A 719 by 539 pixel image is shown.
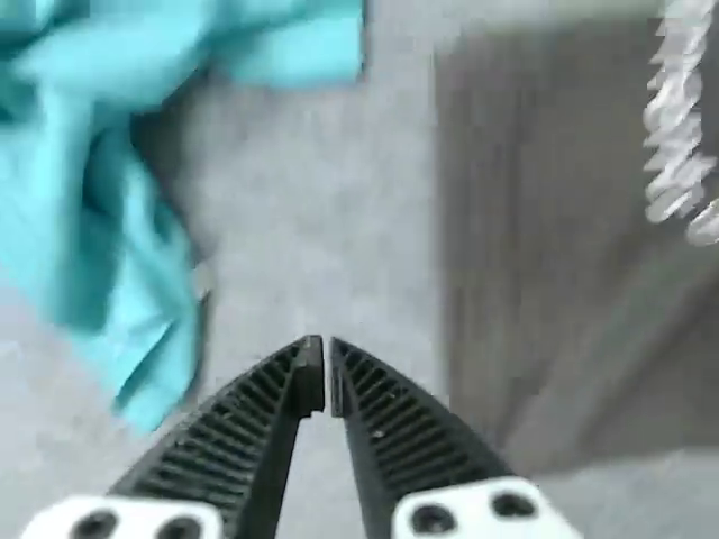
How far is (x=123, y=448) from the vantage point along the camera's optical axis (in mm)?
240

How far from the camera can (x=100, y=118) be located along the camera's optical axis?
18.9 cm

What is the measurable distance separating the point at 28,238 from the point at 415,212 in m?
0.146

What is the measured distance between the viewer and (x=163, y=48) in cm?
17.8

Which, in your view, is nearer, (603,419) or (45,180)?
(45,180)

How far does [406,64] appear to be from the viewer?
0.660 feet

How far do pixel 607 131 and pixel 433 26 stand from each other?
7.7 centimetres

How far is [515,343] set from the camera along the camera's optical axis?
205 millimetres

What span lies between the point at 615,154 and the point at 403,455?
0.510 ft

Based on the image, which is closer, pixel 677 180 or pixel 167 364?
pixel 677 180

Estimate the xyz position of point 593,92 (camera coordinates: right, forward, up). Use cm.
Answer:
(9.2, 19.1, 6.4)

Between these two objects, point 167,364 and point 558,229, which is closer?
point 558,229

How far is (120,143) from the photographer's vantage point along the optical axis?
0.669 ft

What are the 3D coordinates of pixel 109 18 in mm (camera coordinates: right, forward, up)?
(-81, 175, 84)

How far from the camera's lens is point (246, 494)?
79mm

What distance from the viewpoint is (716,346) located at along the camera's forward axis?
194 millimetres

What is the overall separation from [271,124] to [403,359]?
113 mm

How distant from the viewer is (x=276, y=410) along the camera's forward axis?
0.101 metres

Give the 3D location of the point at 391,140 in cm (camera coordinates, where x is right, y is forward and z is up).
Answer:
(1.8, 20.6, 4.9)

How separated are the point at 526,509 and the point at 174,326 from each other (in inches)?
6.70

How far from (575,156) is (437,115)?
54 millimetres
